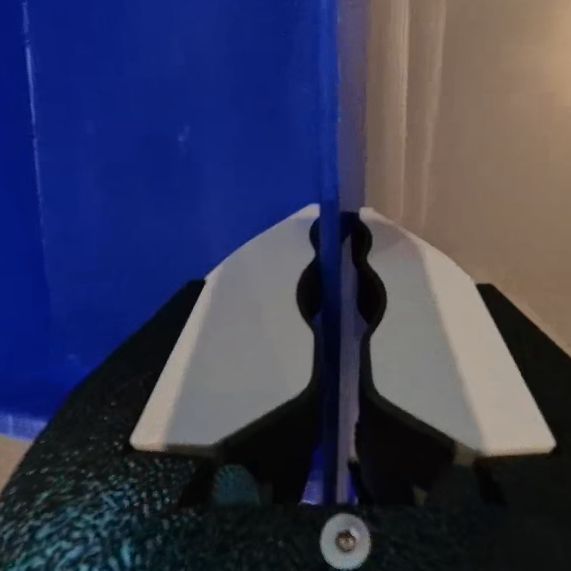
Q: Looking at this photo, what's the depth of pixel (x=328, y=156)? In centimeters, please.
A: approx. 10 centimeters
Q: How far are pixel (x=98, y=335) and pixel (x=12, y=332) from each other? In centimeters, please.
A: approx. 4 centimeters
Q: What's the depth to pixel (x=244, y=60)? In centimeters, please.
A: approx. 19 centimeters
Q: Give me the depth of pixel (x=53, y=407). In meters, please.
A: approx. 0.23 meters
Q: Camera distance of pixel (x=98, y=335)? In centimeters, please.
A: approx. 26 centimeters
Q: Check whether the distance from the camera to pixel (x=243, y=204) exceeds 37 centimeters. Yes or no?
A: no
